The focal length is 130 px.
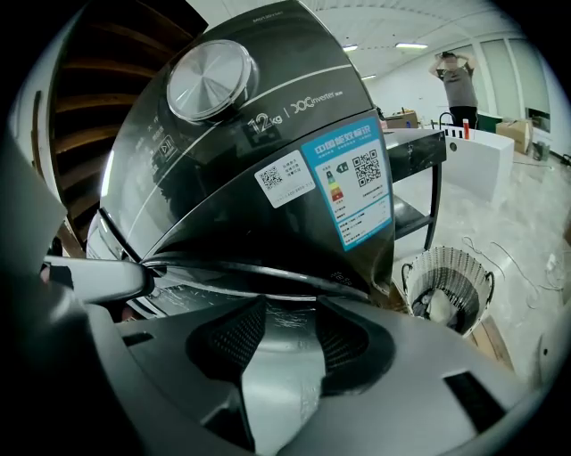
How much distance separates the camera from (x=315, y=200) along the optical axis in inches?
4.77

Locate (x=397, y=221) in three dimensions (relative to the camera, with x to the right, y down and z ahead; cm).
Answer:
(77.9, -6.3, 78.2)

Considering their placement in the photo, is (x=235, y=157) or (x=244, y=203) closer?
(x=235, y=157)

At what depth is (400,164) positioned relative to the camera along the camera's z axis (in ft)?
1.428

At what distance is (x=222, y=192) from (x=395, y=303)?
826 millimetres

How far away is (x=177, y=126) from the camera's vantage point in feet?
0.254

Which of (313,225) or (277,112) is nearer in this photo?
(277,112)

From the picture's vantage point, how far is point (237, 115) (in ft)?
0.262

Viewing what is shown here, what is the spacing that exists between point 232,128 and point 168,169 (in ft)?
0.240

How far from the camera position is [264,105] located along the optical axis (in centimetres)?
7.7

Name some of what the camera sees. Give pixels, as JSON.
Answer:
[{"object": "wicker basket", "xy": [446, 289]}, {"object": "person", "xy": [459, 76]}, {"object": "grey rounded door", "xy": [285, 307]}, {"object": "silver knob", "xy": [211, 81]}]

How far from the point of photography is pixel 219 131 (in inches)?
3.35

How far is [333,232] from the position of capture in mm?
141

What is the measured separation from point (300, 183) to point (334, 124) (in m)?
0.056

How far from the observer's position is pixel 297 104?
0.077 meters

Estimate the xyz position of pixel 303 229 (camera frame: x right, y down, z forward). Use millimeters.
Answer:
(19, -1, 137)

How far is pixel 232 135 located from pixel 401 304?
852mm
